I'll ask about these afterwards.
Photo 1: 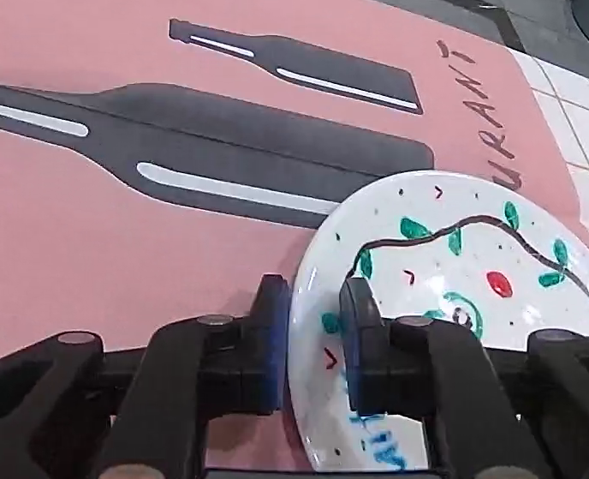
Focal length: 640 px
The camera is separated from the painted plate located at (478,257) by 20.9 centimeters.
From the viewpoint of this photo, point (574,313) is 21.4 centimeters away.
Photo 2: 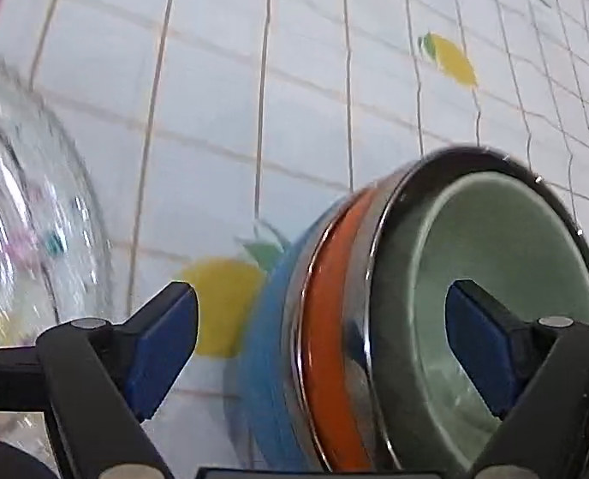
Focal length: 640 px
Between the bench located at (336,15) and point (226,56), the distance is 8.2 centimeters.
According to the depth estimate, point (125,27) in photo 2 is 24.4 centimeters from the camera.
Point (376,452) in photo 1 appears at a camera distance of 16.0 centimeters.
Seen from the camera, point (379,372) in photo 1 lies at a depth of 10.3 centimeters.
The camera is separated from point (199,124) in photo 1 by 20.7 centimeters.
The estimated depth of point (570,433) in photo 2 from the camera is 7.2 centimeters.
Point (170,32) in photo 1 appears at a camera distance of 22.3 centimeters.
